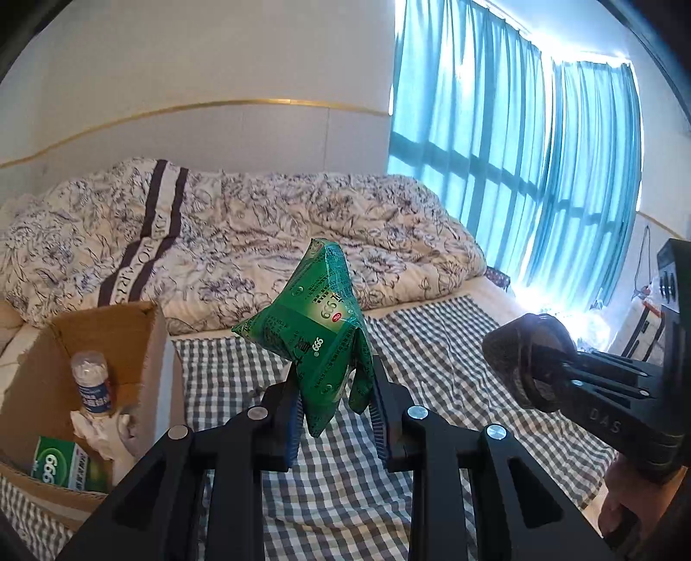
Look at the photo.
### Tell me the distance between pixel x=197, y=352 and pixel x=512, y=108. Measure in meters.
Approximately 2.315 m

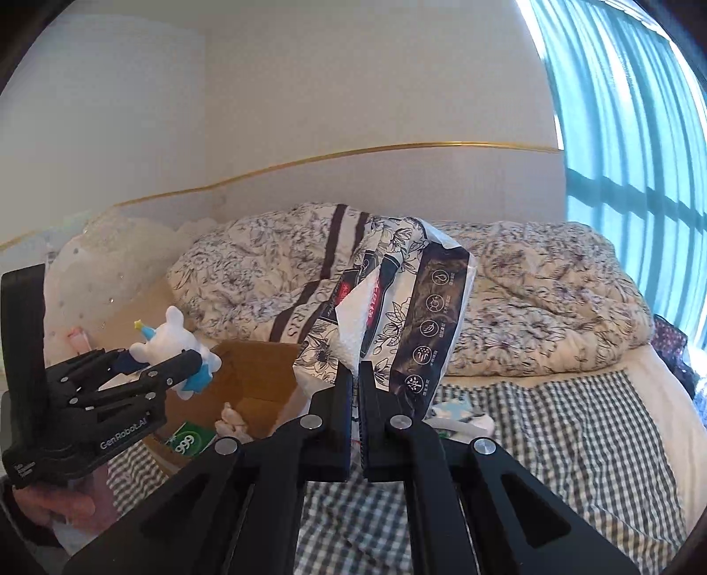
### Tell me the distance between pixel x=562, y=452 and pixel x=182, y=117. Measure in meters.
Approximately 2.270 m

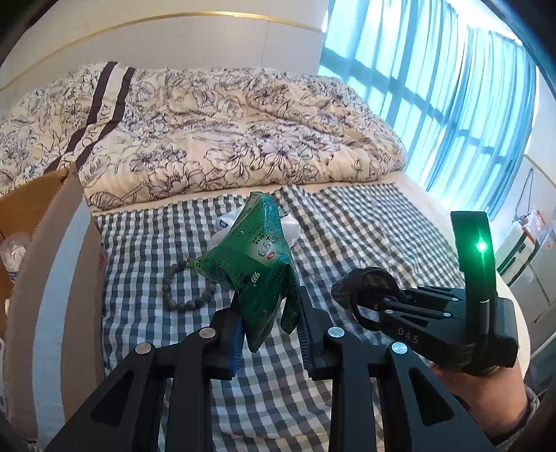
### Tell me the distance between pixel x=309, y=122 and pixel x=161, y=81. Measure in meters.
Approximately 0.586 m

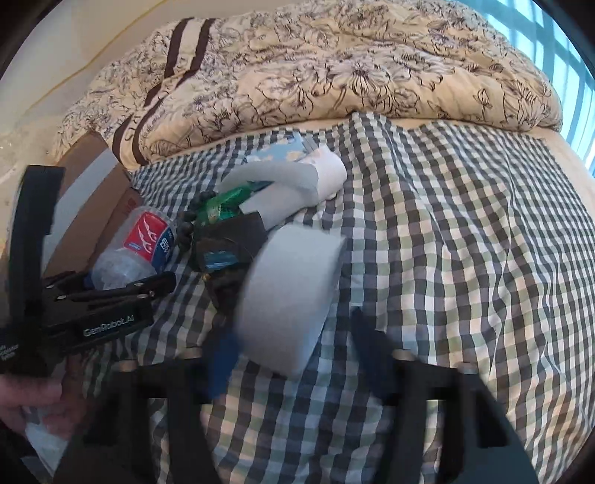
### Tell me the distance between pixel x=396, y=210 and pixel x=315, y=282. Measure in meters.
Approximately 0.113 m

